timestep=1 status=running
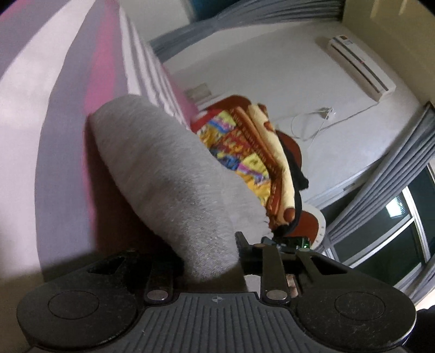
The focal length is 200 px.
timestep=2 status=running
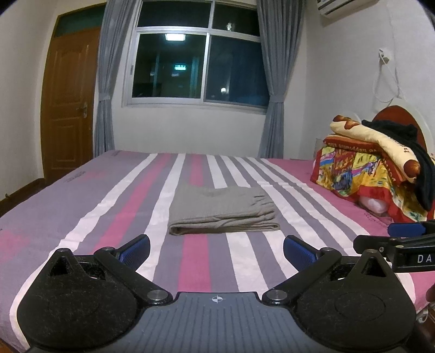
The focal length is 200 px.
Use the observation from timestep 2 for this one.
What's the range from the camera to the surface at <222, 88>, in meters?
2.13 m
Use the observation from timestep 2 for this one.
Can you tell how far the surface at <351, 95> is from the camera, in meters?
1.41 m
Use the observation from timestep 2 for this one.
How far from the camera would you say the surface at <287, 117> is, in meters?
2.27 m
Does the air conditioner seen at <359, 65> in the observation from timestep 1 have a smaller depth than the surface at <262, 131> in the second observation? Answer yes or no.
yes
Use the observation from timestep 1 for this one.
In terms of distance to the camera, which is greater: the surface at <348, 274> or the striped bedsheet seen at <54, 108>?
the striped bedsheet seen at <54, 108>
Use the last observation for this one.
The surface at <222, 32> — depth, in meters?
1.88 m
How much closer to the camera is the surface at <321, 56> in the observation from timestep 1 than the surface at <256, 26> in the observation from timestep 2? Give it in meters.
0.33 m
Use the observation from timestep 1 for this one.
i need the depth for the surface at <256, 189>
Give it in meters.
0.90 m
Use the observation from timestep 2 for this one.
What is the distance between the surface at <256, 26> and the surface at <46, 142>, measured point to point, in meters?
3.06 m
